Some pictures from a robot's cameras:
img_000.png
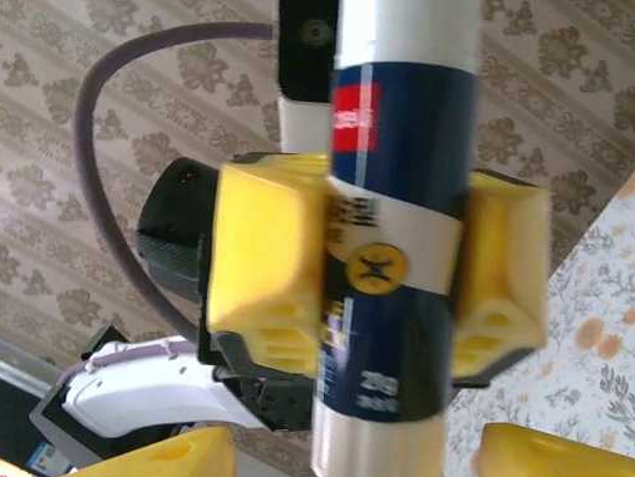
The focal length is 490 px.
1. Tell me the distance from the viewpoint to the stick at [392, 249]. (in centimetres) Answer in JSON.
{"value_cm": 7.4}
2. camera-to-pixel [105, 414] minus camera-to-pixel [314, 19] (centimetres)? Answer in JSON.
{"value_cm": 22.5}
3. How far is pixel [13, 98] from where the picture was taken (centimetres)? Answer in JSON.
{"value_cm": 71.8}
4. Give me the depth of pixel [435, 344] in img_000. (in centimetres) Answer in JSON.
{"value_cm": 7.8}
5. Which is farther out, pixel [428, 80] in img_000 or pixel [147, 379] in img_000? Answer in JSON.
{"value": "pixel [147, 379] in img_000"}
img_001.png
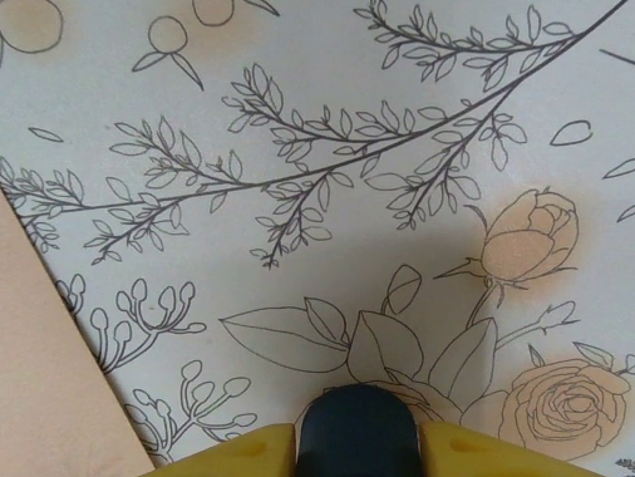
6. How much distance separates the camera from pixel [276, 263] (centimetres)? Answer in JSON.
{"value_cm": 9.3}
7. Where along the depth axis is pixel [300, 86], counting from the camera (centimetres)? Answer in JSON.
{"value_cm": 8.3}
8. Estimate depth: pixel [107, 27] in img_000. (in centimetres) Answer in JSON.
{"value_cm": 68.7}
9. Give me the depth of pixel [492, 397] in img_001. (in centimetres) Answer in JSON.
{"value_cm": 9.8}
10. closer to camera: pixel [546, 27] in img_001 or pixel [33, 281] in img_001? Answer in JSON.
{"value": "pixel [546, 27] in img_001"}
